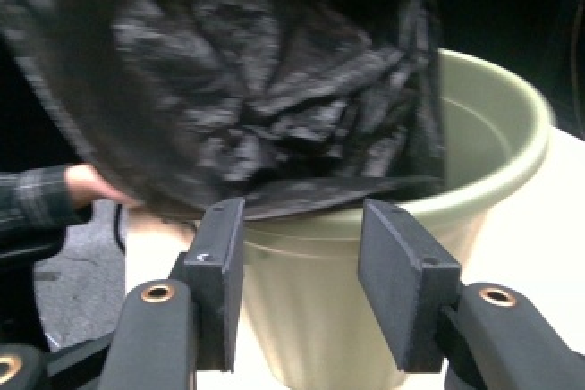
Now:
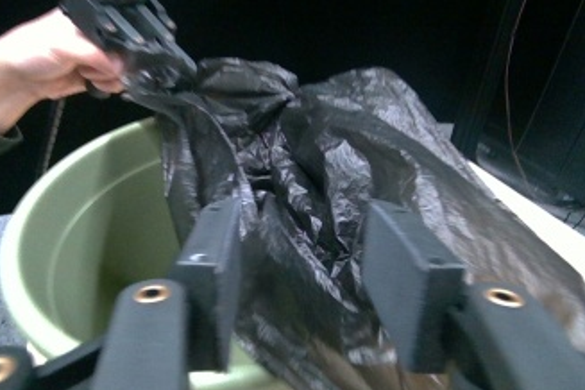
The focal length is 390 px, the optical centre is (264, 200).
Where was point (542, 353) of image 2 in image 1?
on the gripper
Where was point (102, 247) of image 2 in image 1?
hidden
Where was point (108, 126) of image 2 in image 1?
hidden
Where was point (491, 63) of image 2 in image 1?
[557, 35]
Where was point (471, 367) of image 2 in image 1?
on the gripper
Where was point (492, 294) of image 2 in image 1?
on the gripper
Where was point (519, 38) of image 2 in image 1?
out of view
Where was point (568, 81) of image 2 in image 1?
out of view
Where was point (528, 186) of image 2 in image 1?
out of view
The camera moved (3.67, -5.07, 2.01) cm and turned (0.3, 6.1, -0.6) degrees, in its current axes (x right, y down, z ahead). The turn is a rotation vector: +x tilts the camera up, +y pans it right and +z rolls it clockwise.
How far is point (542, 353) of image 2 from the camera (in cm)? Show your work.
Match in image 1: it moves with the camera, so can't triangulate
Depth by eye ~ 5.2 cm
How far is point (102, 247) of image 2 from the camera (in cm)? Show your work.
Match in image 1: hidden, so can't triangulate
Depth by eye ~ 25.7 cm
